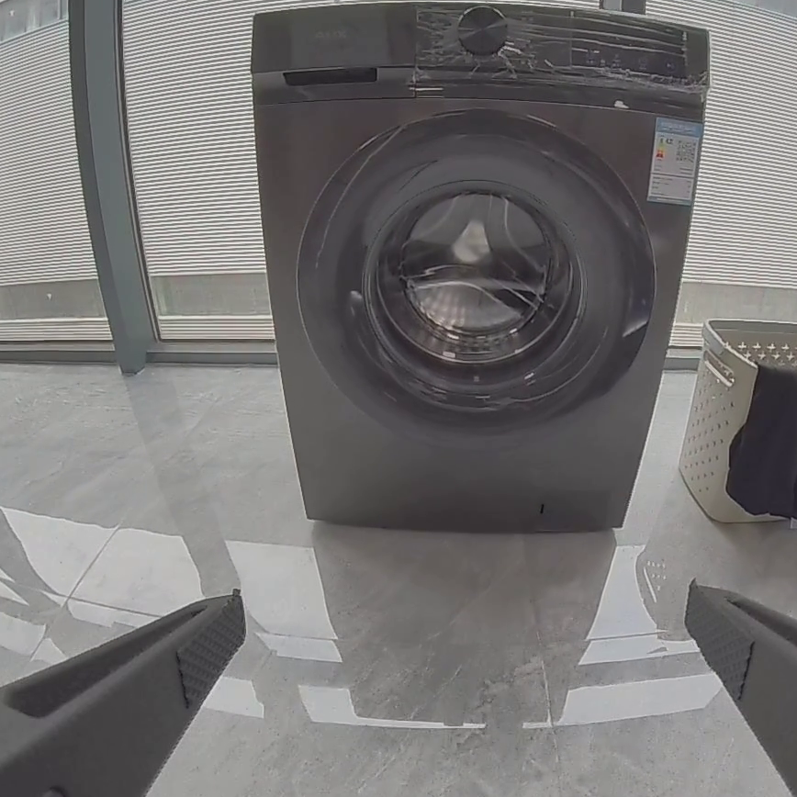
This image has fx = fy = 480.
* **the grey washing machine compared to the basket, nearer:** the grey washing machine
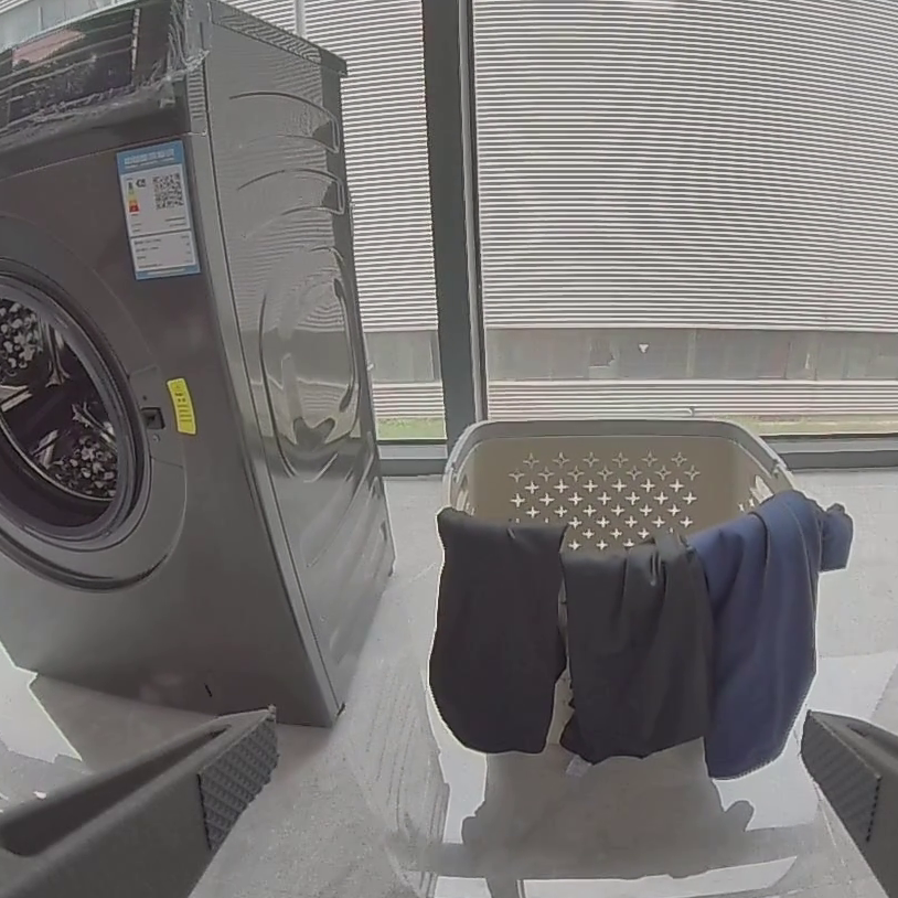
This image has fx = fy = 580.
* **the blue garment at (761, 563) compared to the basket, nearer:** the blue garment
